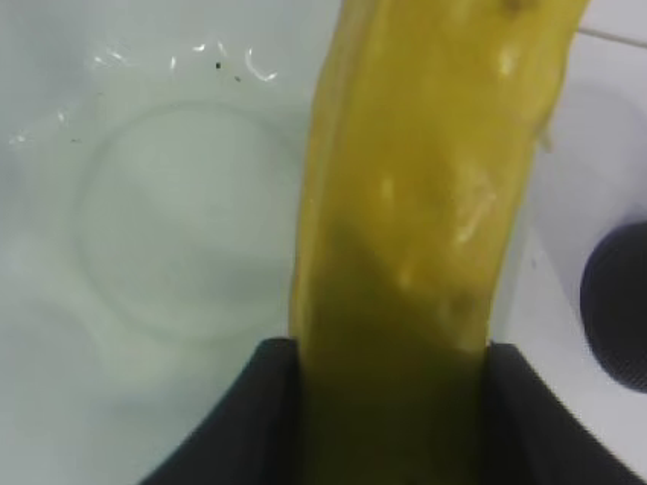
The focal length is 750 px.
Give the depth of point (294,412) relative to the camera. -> Approximately 104 mm.
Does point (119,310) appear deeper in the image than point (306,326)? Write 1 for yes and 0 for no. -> 1
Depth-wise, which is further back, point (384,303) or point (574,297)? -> Point (574,297), it's more distant.
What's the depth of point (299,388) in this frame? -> 107 mm from the camera.
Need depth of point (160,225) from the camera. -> Its depth is about 278 mm.
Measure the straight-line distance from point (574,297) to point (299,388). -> ~256 mm
